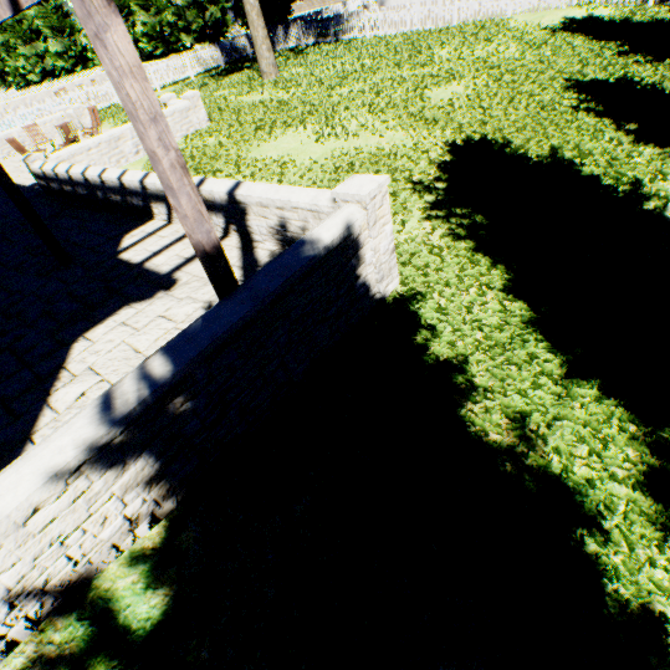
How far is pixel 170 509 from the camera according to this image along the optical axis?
125 inches

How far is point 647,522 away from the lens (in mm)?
3048

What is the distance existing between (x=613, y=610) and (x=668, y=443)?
157cm

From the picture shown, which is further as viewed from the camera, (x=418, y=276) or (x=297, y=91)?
(x=297, y=91)

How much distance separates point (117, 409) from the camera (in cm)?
259

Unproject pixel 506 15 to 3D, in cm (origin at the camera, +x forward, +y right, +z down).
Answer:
(1769, 786, -1469)

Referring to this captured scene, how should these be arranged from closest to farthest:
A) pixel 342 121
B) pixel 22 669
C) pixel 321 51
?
pixel 22 669 → pixel 342 121 → pixel 321 51

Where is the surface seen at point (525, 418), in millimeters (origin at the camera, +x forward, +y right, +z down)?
(3734, 1759, 758)

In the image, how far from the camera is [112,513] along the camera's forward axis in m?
2.77

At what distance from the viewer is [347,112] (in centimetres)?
1106

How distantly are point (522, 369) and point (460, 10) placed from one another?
23324 mm

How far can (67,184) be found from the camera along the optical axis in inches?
352

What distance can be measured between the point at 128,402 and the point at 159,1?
4179cm

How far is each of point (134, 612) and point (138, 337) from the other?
9.07 feet

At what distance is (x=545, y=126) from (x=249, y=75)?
17.6 metres

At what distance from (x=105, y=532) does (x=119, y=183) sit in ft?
21.5

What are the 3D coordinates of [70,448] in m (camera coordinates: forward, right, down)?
(2.43, -1.61, 0.68)

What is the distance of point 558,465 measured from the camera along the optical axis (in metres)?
3.46

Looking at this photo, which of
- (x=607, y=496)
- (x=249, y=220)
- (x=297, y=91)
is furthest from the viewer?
(x=297, y=91)

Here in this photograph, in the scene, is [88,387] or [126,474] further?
[88,387]

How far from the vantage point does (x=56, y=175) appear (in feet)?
29.6

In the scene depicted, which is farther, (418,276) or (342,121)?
(342,121)

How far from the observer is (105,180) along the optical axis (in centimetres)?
755
